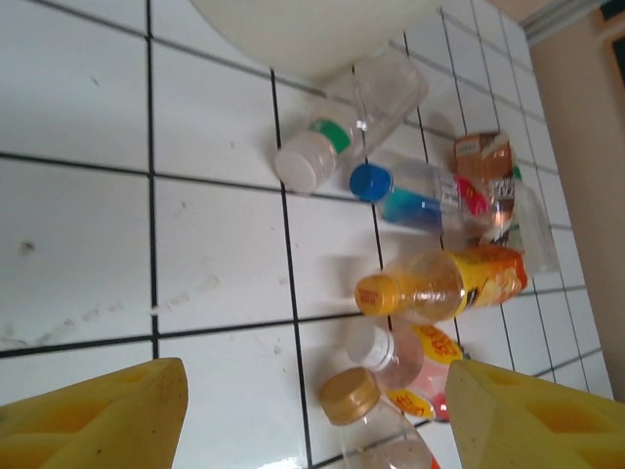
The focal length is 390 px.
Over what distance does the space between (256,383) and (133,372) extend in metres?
0.184

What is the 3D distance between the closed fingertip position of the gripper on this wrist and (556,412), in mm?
50

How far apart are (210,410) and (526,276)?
0.361m

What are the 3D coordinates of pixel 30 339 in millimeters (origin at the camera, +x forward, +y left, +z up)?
(189, 138, -51)

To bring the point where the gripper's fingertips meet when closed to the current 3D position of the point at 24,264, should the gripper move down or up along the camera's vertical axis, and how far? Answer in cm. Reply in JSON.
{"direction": "up", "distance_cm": 2.0}

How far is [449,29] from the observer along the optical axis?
546 millimetres

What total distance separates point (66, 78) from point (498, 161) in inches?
15.56

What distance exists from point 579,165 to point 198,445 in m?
0.787

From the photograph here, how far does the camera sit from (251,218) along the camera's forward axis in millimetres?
280

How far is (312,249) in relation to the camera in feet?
1.011

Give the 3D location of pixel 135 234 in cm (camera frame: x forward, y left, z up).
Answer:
(22.9, 10.5, 0.1)

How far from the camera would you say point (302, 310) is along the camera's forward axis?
0.289 m

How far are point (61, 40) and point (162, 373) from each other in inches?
9.39

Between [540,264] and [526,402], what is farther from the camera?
[540,264]

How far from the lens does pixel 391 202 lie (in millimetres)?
339

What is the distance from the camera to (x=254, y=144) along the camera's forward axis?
29.7 cm

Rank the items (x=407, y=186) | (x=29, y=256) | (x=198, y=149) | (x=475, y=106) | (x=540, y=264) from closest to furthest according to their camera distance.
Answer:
(x=29, y=256) < (x=198, y=149) < (x=407, y=186) < (x=540, y=264) < (x=475, y=106)

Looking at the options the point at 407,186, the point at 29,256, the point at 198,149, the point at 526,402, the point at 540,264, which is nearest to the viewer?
the point at 526,402

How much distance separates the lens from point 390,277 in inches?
11.57

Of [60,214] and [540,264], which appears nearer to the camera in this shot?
[60,214]

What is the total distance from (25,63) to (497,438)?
27.6 centimetres

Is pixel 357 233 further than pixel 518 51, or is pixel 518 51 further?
pixel 518 51

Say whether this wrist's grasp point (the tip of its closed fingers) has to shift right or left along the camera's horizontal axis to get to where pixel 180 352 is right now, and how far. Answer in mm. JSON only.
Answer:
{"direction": "left", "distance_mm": 79}

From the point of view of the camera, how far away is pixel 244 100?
300mm

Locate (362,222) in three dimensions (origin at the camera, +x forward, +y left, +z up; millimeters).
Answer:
(349, -47, 13)

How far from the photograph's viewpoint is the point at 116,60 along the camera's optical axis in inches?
9.70

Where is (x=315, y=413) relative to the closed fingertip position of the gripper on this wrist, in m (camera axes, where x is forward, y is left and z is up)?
(0.182, -0.002, -0.093)
